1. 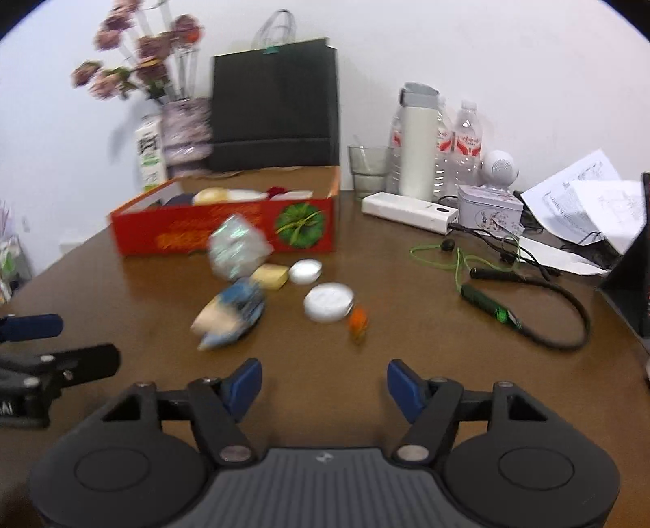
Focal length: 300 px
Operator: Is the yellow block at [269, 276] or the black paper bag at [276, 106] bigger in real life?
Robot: the black paper bag
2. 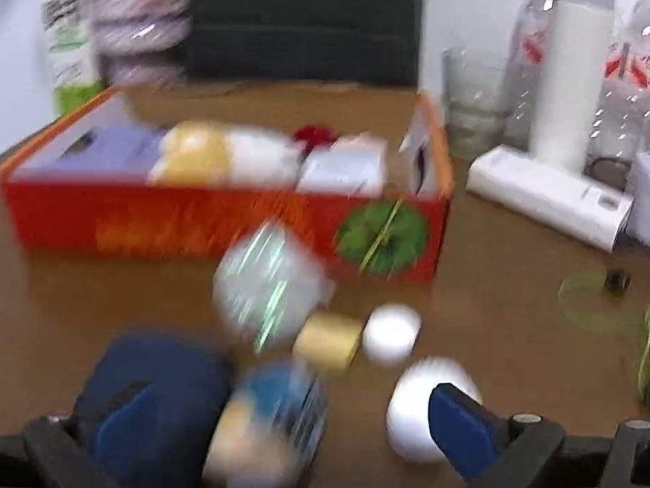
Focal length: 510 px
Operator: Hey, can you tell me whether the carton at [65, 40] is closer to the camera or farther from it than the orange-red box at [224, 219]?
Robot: farther
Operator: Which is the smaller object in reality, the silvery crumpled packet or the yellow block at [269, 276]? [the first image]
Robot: the yellow block
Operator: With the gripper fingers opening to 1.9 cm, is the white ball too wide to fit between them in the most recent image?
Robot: yes
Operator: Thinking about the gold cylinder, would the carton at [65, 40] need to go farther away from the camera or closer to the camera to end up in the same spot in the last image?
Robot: closer
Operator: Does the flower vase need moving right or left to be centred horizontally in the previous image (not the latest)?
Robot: right
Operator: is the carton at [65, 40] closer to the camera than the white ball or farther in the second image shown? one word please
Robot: farther
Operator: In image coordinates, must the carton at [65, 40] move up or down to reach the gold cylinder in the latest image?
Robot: down
